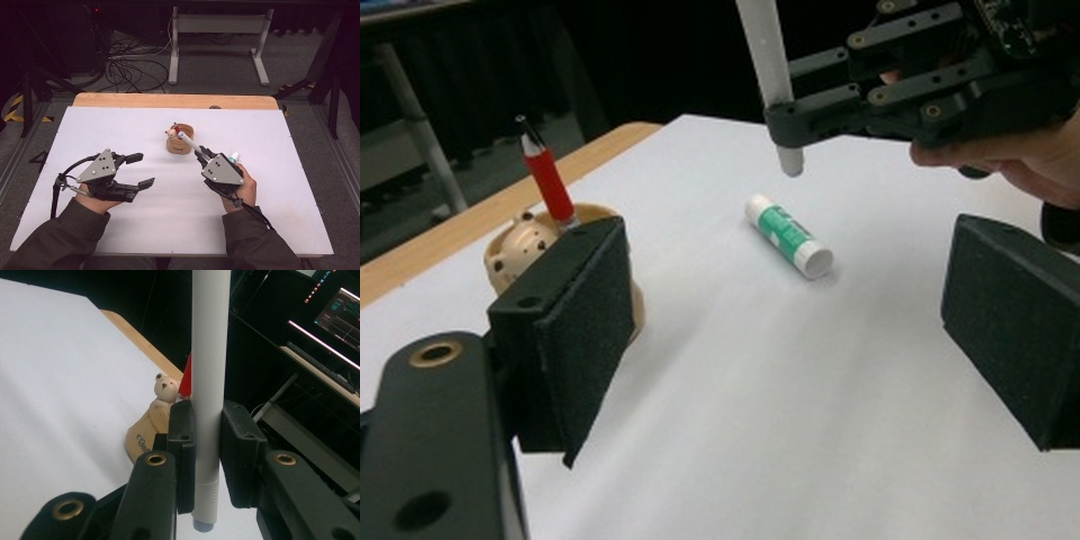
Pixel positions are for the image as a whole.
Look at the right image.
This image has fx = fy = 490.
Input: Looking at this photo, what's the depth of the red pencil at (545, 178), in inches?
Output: Its depth is about 8.9 inches.
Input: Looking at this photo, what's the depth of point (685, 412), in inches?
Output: Its depth is about 10.6 inches.
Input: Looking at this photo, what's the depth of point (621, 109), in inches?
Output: Its depth is about 58.6 inches.
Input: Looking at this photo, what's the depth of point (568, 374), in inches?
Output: Its depth is about 3.1 inches.
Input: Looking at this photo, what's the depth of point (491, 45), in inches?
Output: Its depth is about 88.5 inches.
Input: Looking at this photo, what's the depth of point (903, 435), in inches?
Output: Its depth is about 9.5 inches.
